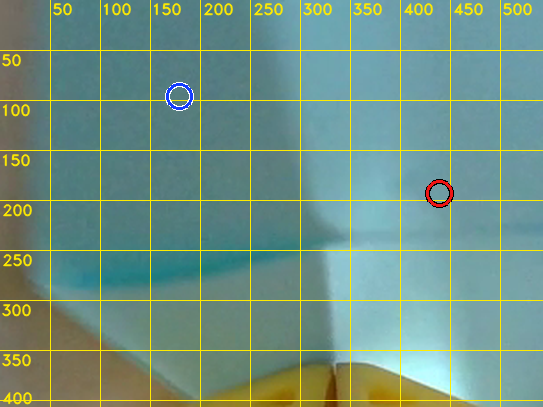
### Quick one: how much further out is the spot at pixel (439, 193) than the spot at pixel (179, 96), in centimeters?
2.2 cm

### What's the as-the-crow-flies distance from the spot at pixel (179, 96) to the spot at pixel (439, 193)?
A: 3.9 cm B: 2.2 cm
A: 3.9 cm

